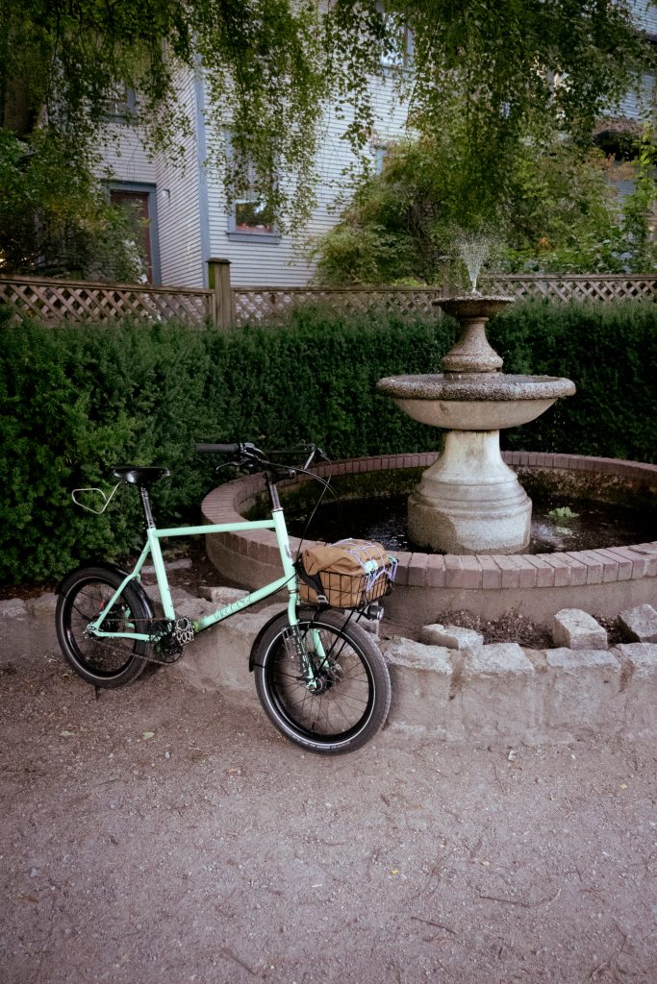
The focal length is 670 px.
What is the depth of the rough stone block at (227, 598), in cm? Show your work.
Opposite edges: (198, 593), (249, 593)
True size: about 26.7 cm
Size in the image = 249 - 198 = 51 px
Depth = focal length * true size / size in the image = 670 * 26.7 / 51 = 350.8 cm
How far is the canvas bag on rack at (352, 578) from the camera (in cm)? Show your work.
Opposite edges: (296, 570), (396, 570)
True size: about 39.2 cm
Size in the image = 396 - 296 = 100 px
Depth = focal length * true size / size in the image = 670 * 39.2 / 100 = 262.6 cm
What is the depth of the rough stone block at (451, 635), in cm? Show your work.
Opposite edges: (420, 631), (483, 644)
True size: about 30.0 cm
Size in the image = sqrt((483 - 420)^2 + (644 - 631)^2) = 64 px
Depth = focal length * true size / size in the image = 670 * 30.0 / 64 = 314.1 cm
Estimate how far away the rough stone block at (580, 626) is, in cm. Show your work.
Opposite edges: (551, 632), (607, 633)
True size: about 25.9 cm
Size in the image = sqrt((607 - 551)^2 + (633 - 632)^2) = 56 px
Depth = focal length * true size / size in the image = 670 * 25.9 / 56 = 309.9 cm
